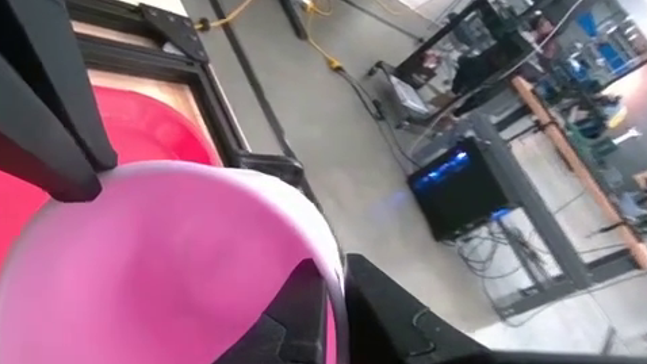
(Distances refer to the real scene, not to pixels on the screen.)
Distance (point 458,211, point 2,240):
2.56 m
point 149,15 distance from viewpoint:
0.43 m
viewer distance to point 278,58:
2.50 m
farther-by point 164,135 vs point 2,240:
0.14 m
